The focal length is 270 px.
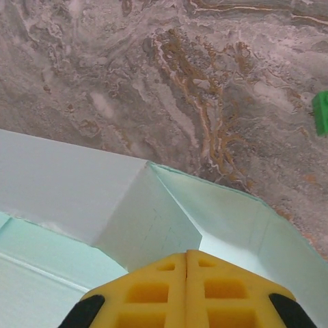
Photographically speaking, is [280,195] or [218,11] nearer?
[280,195]

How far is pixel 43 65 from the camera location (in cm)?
28.2

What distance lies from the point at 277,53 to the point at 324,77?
0.146 ft

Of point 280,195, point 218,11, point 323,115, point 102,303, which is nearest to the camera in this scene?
point 102,303

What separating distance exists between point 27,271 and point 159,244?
144 mm

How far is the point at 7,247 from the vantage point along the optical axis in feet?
0.680

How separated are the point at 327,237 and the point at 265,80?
0.458 feet

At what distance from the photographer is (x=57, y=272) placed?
0.633 feet

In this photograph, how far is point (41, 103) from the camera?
27.8 centimetres

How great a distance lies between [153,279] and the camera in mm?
72

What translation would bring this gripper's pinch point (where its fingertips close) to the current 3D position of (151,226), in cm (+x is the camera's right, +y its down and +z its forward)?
(-1.2, -1.2, 0.6)

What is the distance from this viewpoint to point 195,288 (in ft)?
0.217

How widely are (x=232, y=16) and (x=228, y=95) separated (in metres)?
0.075

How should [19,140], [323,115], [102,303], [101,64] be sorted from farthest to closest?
[101,64]
[323,115]
[19,140]
[102,303]

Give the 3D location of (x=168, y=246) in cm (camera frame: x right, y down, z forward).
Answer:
(0.2, 3.4, 10.9)

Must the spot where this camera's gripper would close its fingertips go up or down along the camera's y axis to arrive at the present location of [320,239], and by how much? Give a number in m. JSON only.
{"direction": "down", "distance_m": 0.025}

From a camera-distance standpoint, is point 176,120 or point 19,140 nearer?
point 19,140

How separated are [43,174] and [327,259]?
21.2cm

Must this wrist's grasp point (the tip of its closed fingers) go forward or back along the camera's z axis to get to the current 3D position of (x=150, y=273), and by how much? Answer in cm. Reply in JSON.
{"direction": "back", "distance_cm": 1.7}

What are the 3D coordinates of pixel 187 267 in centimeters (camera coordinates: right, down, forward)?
(0.7, 3.1, 7.8)

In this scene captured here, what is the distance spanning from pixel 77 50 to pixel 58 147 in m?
0.200

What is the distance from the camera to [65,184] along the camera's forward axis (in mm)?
96

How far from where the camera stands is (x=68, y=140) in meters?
0.267

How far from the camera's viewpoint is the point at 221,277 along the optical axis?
7.1 centimetres

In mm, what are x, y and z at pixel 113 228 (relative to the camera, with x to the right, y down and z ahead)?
(-15, 19, 82)

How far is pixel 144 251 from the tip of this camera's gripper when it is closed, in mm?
15

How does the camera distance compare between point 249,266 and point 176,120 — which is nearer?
point 249,266
